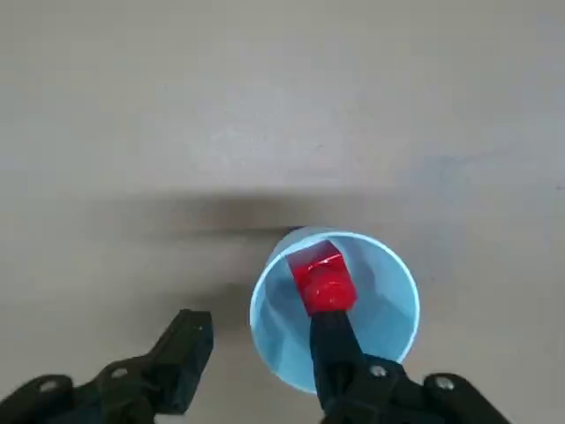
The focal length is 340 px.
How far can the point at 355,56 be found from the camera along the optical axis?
220 millimetres

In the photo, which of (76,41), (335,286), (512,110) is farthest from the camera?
(512,110)

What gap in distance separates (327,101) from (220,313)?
15.9cm

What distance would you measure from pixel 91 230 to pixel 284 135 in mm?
140

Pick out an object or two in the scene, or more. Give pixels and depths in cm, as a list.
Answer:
- blue IKEA cup (389, 296): 17.5 cm
- red block (322, 278): 18.2 cm

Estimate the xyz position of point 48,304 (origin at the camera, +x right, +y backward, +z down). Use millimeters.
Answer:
(-157, -225, 59)

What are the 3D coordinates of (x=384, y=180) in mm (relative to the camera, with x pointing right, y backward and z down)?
(67, -230, -24)

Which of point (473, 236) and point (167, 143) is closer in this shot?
point (167, 143)

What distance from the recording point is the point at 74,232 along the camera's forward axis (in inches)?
8.68

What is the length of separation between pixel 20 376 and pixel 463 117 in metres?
0.35

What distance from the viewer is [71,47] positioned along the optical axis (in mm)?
208

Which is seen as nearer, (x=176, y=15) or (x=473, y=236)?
(x=176, y=15)

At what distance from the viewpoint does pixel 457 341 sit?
0.25m

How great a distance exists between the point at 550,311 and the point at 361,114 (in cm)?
20.2

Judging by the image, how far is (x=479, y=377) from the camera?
25.2cm

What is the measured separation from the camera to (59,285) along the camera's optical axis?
0.734ft

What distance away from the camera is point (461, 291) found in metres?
0.24

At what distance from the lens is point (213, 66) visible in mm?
215
